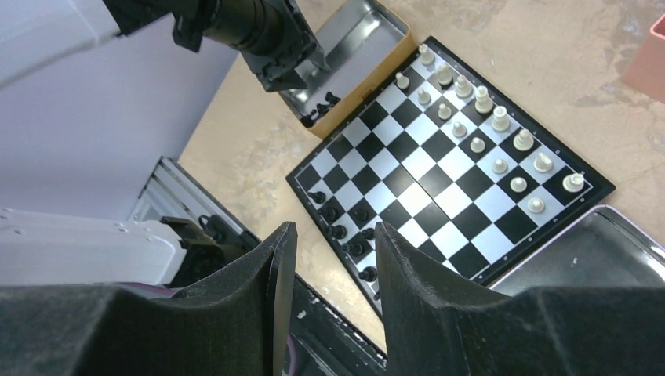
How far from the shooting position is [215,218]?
567 mm

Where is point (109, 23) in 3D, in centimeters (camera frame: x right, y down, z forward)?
(-15.8, -11.7, 23.1)

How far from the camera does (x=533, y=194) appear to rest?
36.2 centimetres

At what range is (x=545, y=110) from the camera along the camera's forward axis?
387mm

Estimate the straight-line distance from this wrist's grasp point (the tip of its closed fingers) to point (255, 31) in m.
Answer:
0.267

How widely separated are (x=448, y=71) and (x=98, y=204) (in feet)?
2.095

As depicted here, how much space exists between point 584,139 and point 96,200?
0.756m

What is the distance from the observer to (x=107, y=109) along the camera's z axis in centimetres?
55.1

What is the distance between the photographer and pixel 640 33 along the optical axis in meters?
0.360

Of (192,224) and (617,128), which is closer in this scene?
(617,128)

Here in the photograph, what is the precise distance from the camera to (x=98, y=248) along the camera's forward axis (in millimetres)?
312

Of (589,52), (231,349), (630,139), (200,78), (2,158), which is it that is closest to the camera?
(231,349)

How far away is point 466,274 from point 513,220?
77 millimetres

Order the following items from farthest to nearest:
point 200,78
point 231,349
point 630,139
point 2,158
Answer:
point 200,78
point 2,158
point 630,139
point 231,349

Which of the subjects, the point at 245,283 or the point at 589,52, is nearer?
the point at 245,283

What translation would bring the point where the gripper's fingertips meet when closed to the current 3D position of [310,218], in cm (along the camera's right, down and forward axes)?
(-4.0, 2.1, 34.8)

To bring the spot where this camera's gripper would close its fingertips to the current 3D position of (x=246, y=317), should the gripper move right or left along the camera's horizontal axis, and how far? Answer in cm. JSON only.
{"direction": "left", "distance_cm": 1.7}

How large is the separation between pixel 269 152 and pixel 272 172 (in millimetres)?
36

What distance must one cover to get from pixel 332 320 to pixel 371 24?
16.93 inches

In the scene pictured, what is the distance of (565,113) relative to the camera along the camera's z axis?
0.377 meters

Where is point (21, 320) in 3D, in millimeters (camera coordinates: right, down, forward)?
(-30, 12, 32)

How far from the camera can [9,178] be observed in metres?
0.501

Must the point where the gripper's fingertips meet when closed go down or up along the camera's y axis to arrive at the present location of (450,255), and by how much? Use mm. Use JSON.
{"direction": "down", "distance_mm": 56}

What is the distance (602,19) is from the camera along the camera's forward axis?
378 millimetres

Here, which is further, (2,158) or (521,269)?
(2,158)

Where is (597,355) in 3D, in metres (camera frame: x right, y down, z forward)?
(0.023, 0.014, 0.030)

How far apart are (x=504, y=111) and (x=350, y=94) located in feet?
0.626
